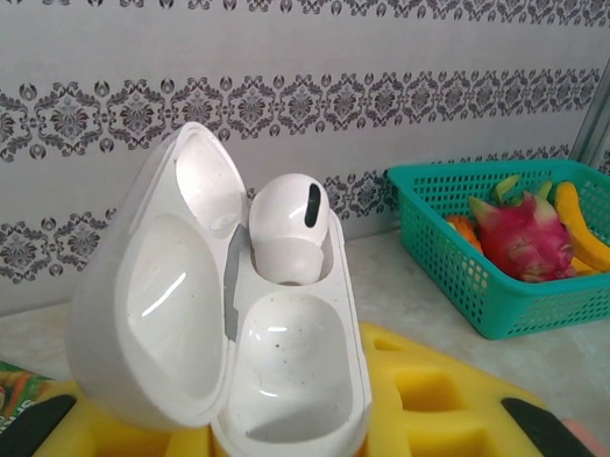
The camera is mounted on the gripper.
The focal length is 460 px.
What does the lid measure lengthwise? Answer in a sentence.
A ruler laid along the lid would read about 4 centimeters.
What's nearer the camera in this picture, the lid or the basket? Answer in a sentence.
Between the lid and the basket, the one more in the foreground is the lid.
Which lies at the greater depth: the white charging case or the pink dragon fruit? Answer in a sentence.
Between the white charging case and the pink dragon fruit, the one lying at greater depth is the pink dragon fruit.
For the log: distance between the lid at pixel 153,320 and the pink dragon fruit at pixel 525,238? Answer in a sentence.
Taking depth into account, the lid at pixel 153,320 and the pink dragon fruit at pixel 525,238 are 57 centimeters apart.
